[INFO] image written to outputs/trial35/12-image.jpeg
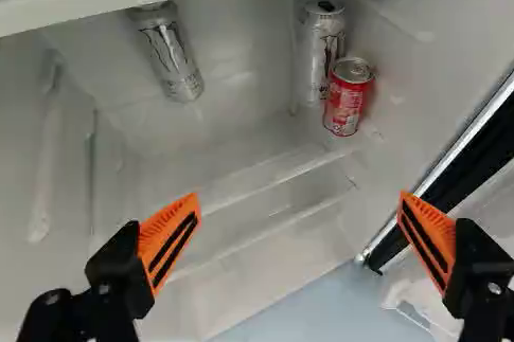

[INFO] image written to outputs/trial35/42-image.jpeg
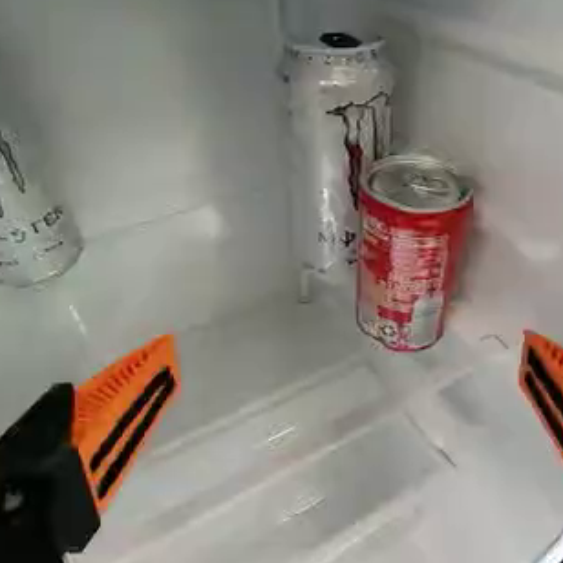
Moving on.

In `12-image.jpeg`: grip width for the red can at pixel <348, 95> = 2.0 inches
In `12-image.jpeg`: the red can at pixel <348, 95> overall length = 4.4 inches
